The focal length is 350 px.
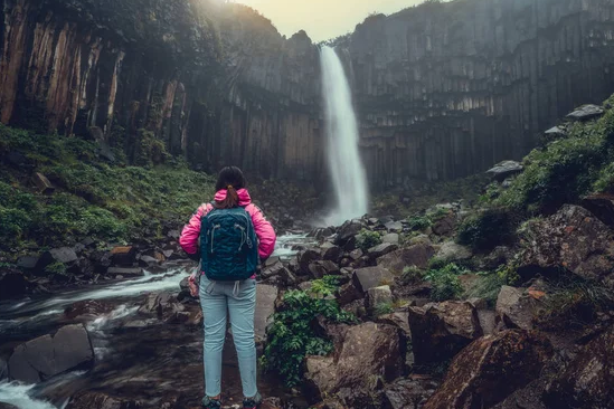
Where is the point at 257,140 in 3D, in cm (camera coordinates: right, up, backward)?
(-461, 605, -3265)

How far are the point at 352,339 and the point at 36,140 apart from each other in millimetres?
20407

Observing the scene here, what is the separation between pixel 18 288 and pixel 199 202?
14.2 metres

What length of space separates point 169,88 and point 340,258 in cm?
2333

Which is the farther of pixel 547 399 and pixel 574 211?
pixel 574 211

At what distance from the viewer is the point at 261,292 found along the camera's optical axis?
7.06 meters

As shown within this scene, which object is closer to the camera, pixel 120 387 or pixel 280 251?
pixel 120 387

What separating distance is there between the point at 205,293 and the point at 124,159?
22.7 metres

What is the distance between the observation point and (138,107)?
2454cm

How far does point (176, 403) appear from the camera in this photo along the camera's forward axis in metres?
4.09

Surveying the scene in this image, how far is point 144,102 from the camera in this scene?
25097 mm

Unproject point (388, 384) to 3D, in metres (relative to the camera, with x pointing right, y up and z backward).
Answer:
(0.88, -1.94, -3.76)

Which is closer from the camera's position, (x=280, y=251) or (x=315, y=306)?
(x=315, y=306)

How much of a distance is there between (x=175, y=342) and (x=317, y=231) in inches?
619

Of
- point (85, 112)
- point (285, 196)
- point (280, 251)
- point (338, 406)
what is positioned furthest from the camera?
point (285, 196)

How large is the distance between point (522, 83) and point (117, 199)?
30167 mm

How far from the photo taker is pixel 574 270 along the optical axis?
4.04m

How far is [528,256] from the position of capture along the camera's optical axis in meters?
4.68

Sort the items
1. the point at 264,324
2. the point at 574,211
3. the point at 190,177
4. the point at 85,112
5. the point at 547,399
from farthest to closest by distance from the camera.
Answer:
1. the point at 190,177
2. the point at 85,112
3. the point at 264,324
4. the point at 574,211
5. the point at 547,399

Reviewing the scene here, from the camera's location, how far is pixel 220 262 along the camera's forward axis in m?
3.20

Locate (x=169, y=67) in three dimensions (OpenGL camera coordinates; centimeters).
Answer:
(-1054, 1051, -2664)

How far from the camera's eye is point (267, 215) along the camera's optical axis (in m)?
27.7

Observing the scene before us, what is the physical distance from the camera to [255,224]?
11.4ft
